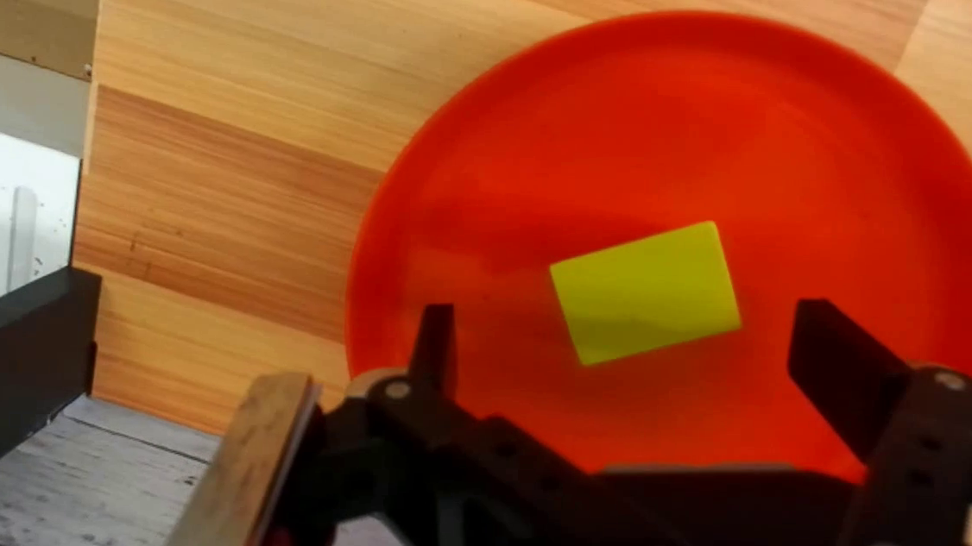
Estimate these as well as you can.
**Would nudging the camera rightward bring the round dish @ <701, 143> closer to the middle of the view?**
Yes.

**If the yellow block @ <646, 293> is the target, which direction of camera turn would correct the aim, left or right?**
Right.

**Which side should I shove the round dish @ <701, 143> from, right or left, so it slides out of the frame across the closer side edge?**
Left.

